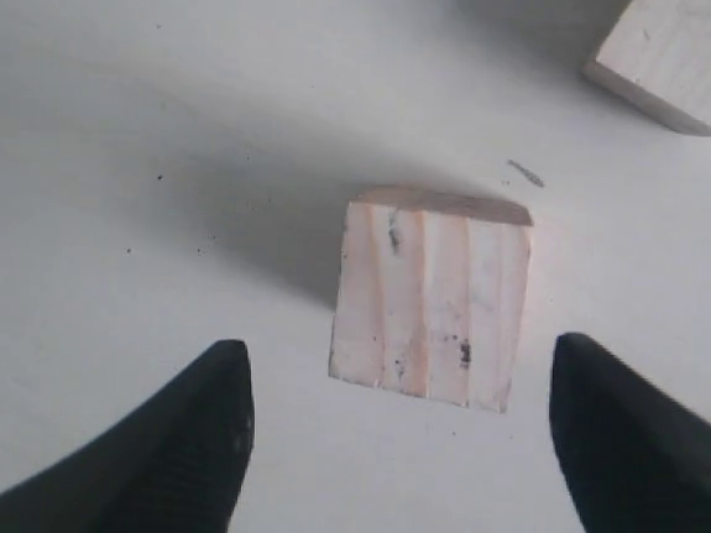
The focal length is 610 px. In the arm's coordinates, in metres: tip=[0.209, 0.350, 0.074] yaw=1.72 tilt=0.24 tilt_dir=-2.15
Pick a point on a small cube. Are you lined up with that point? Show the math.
Small cube: at (429, 309)
Spot straight below the gripper: (425, 310)
Offset right in the picture ≈ 0.001 m
Offset up in the picture ≈ 0.000 m
Picture right, in the arm's axes = (cos(yaw), sin(yaw)) = (cos(1.72), sin(1.72)) = (-0.149, 0.989)
Picture up, in the arm's axes = (-sin(yaw), cos(yaw)) = (-0.989, -0.149)
Move = offset right × picture right + offset up × picture up = 0.001 × (-0.149, 0.989) + 0.000 × (-0.989, -0.149) = (0.000, 0.001) m
Target = tip + move = (0.209, 0.350) + (0.000, 0.001) = (0.209, 0.351) m
Length of the move = √(0.000² + 0.001²) = 0.001 m
Lined up (within 0.02 m)? 0.001 < 0.02, so yes
